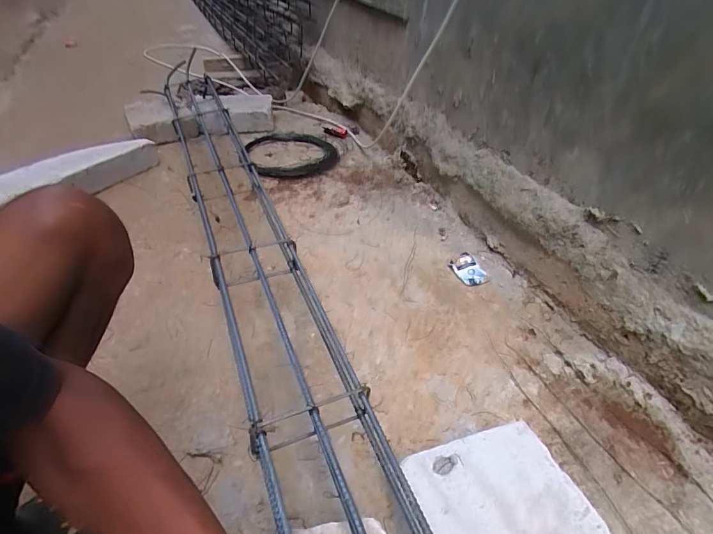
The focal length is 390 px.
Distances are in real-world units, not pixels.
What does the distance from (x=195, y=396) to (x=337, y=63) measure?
1.463 m

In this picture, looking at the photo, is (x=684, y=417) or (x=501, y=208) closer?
(x=684, y=417)

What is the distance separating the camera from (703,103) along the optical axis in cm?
50.3

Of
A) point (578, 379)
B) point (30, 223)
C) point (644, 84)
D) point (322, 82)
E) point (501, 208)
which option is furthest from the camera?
point (322, 82)

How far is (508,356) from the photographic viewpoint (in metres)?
0.714

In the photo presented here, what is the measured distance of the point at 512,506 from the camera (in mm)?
444

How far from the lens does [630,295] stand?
64.8cm

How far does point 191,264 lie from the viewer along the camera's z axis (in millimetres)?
868

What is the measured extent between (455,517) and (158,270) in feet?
2.427

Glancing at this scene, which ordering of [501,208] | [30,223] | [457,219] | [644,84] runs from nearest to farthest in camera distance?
1. [30,223]
2. [644,84]
3. [501,208]
4. [457,219]

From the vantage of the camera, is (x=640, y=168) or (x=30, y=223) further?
(x=640, y=168)

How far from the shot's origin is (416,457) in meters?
0.484

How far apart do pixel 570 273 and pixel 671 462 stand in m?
0.331

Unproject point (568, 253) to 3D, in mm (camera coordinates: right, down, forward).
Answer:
(402, -25, 731)

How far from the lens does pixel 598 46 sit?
1.916 feet

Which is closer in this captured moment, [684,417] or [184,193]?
[684,417]

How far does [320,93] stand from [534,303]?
4.866 ft

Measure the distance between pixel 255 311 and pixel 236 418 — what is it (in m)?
0.227

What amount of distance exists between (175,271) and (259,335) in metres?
0.290

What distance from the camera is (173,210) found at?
1052 millimetres

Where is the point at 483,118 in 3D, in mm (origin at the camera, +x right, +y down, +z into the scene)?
(291, -339, 880)

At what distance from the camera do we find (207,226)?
2.352 ft

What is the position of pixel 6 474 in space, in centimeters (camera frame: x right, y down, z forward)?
(-34.4, 20.4, 37.8)
